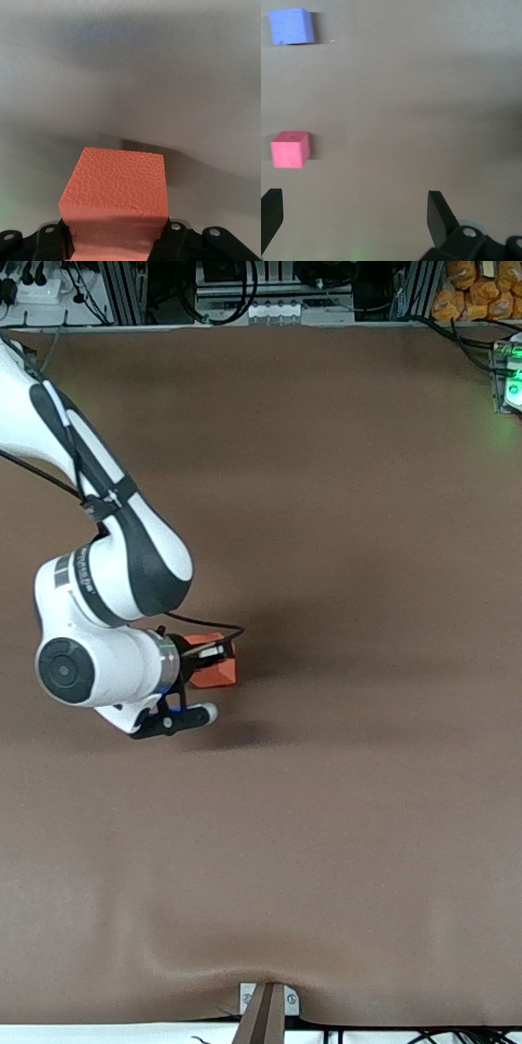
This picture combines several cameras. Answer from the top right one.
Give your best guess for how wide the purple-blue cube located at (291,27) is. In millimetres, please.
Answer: roughly 78mm
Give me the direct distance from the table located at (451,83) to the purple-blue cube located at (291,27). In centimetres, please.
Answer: roughly 33.2cm
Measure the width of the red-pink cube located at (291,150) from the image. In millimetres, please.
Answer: roughly 85mm
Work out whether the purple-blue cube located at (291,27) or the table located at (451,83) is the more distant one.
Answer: the table
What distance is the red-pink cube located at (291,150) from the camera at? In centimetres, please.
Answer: roughly 50.1cm
